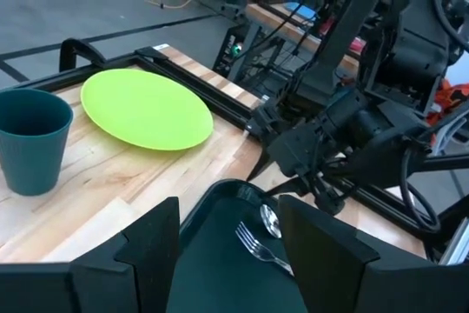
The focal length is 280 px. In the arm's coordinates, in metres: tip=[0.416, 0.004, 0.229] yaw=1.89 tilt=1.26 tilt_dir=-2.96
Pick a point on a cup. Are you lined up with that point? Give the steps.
Cup: pixel (24, 114)
Going straight down, the gripper lands: below the picture
Error right in the picture ≈ -0.172 m
Error up in the picture ≈ 0.213 m
Picture right, in the arm's axes = (cos(yaw), sin(yaw)) = (cos(1.89), sin(1.89)) = (-0.314, 0.949)
Picture up, in the arm's axes = (-sin(yaw), cos(yaw)) = (-0.949, -0.314)
Move = error right × picture right + error up × picture up = -0.172 × (-0.314, 0.949) + 0.213 × (-0.949, -0.314) = (-0.148, -0.230) m
New position = tip + move = (0.416, 0.004) + (-0.148, -0.230) = (0.268, -0.226) m
Length of the move = √((-0.148)² + (-0.230)²) = 0.274 m
Lined up (within 0.02 m)? 0.274 ≥ 0.02, so no
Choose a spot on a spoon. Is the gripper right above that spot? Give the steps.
Spoon: pixel (270, 218)
Going straight down, the gripper lands: below the picture
Error right in the picture ≈ 0.187 m
Error up in the picture ≈ 0.208 m
Picture right, in the arm's axes = (cos(yaw), sin(yaw)) = (cos(1.89), sin(1.89)) = (-0.314, 0.949)
Picture up, in the arm's axes = (-sin(yaw), cos(yaw)) = (-0.949, -0.314)
Move = error right × picture right + error up × picture up = 0.187 × (-0.314, 0.949) + 0.208 × (-0.949, -0.314) = (-0.256, 0.112) m
New position = tip + move = (0.416, 0.004) + (-0.256, 0.112) = (0.160, 0.116) m
Length of the move = √((-0.256)² + 0.112²) = 0.279 m
Lined up (within 0.02 m)? 0.279 ≥ 0.02, so no
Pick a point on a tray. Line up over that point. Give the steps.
Tray: pixel (226, 282)
Going straight down, the gripper lands: below the picture
Error right in the picture ≈ 0.111 m
Error up in the picture ≈ 0.100 m
Picture right, in the arm's axes = (cos(yaw), sin(yaw)) = (cos(1.89), sin(1.89)) = (-0.314, 0.949)
Picture up, in the arm's axes = (-sin(yaw), cos(yaw)) = (-0.949, -0.314)
Move = error right × picture right + error up × picture up = 0.111 × (-0.314, 0.949) + 0.100 × (-0.949, -0.314) = (-0.130, 0.074) m
New position = tip + move = (0.416, 0.004) + (-0.130, 0.074) = (0.286, 0.078) m
Length of the move = √((-0.130)² + 0.074²) = 0.150 m
Lined up to begin with (within 0.02 m)? 0.150 ≥ 0.02, so no
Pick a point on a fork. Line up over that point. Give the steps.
Fork: pixel (262, 253)
Going straight down, the gripper lands: below the picture
Error right in the picture ≈ 0.168 m
Error up in the picture ≈ 0.150 m
Picture right, in the arm's axes = (cos(yaw), sin(yaw)) = (cos(1.89), sin(1.89)) = (-0.314, 0.949)
Picture up, in the arm's axes = (-sin(yaw), cos(yaw)) = (-0.949, -0.314)
Move = error right × picture right + error up × picture up = 0.168 × (-0.314, 0.949) + 0.150 × (-0.949, -0.314) = (-0.195, 0.112) m
New position = tip + move = (0.416, 0.004) + (-0.195, 0.112) = (0.221, 0.116) m
Length of the move = √((-0.195)² + 0.112²) = 0.225 m
Lined up to begin with (within 0.02 m)? 0.225 ≥ 0.02, so no
